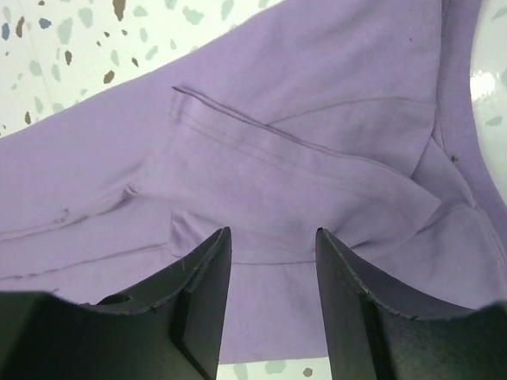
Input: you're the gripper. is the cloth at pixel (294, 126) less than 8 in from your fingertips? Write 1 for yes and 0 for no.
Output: 1
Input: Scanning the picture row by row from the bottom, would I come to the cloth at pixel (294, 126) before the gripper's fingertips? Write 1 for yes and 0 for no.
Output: 0
